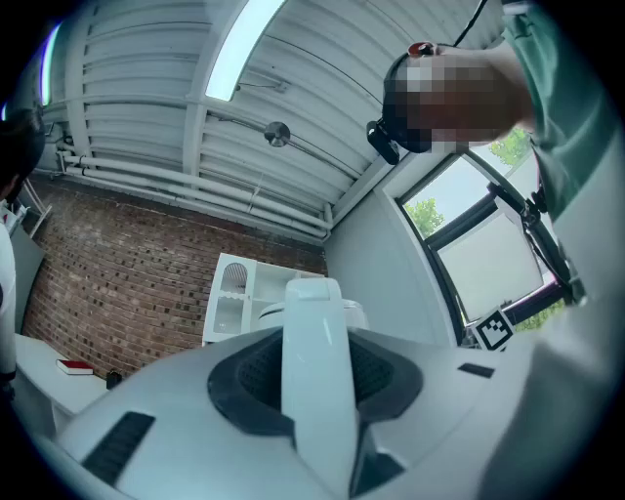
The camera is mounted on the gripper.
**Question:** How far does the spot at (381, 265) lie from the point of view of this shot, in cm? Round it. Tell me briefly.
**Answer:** The camera is separated from the spot at (381, 265) by 135 cm.

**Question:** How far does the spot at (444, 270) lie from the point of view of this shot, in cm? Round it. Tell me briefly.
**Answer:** The camera is separated from the spot at (444, 270) by 100 cm.

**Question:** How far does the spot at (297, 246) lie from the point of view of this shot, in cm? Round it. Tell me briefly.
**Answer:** The camera is separated from the spot at (297, 246) by 204 cm.

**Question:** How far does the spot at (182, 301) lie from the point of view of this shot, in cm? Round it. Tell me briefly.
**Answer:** The camera is separated from the spot at (182, 301) by 100 cm.

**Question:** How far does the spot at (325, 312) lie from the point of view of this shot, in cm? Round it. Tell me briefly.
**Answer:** The camera is separated from the spot at (325, 312) by 10 cm.

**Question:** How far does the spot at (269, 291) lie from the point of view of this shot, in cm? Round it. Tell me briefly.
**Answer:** The camera is separated from the spot at (269, 291) by 140 cm.

